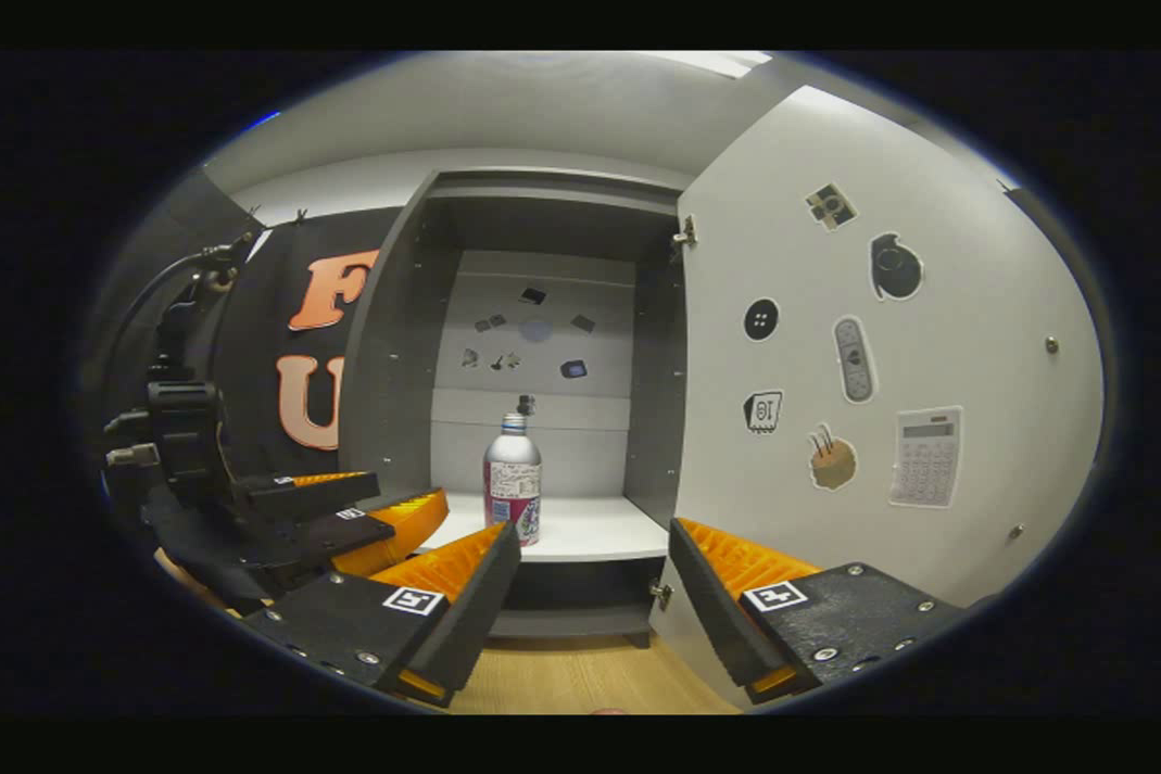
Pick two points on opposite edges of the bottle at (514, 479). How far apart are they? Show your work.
Real size ≈ 6.7 cm
Opposite edges: (483, 479), (540, 479)
Size in pixels = 540 - 483 = 57 px
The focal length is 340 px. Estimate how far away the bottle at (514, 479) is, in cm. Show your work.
Depth = focal length * real size / size in pixels = 340 * 6.7 / 57 = 40.0 cm
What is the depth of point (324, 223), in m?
0.754
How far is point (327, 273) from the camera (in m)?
0.759
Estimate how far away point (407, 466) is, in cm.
49.5
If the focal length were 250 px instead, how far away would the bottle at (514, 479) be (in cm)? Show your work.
Depth = focal length * real size / size in pixels = 250 * 6.7 / 57 = 29.4 cm
